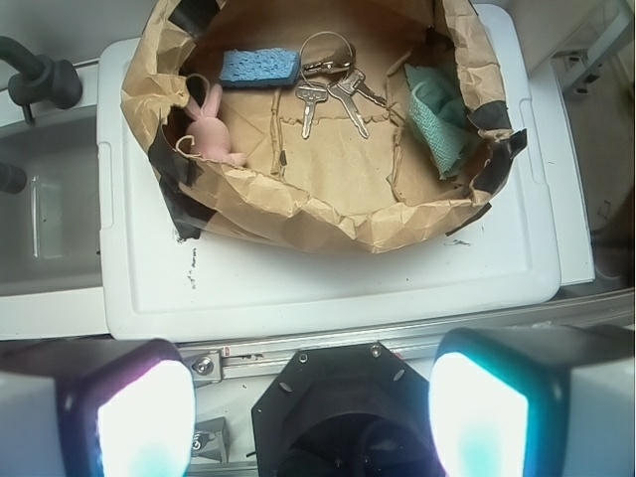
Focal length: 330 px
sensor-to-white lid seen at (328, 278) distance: 29 cm.
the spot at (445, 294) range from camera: 29 cm.
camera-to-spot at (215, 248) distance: 29 cm.
